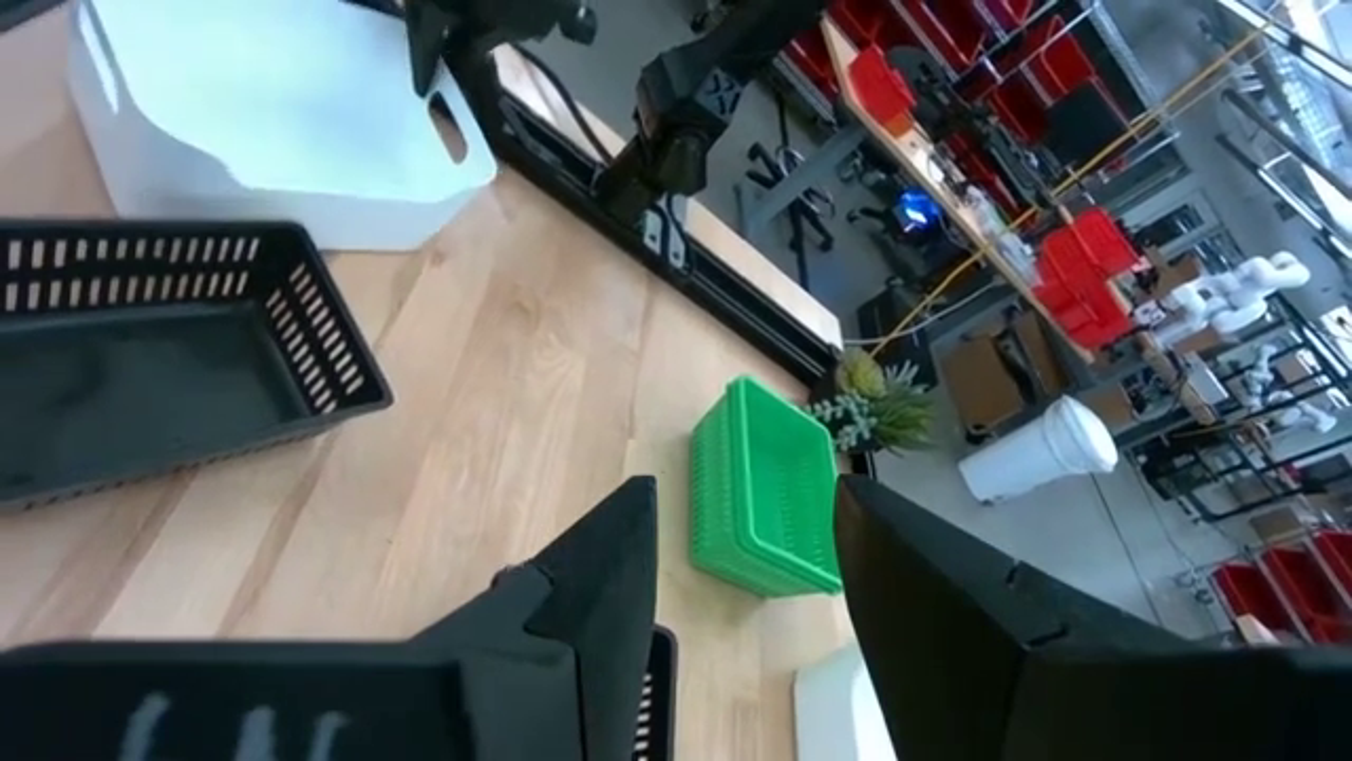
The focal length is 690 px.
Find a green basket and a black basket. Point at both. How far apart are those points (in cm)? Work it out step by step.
Green basket: at (782, 563), depth ≈ 46.8 cm
Black basket: at (184, 356), depth ≈ 32.2 cm
Difference across the image ≈ 33.4 cm
Depth difference = 46.8 − 32.2 = 14.6 cm
Distance = √(difference across the image² + depth difference²) = √(33.4² + 14.6²) = 36.5 cm
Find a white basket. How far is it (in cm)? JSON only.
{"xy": [256, 117], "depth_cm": 40.4}
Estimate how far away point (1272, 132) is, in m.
3.997
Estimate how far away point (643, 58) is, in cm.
308.5
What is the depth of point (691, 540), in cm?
50.2
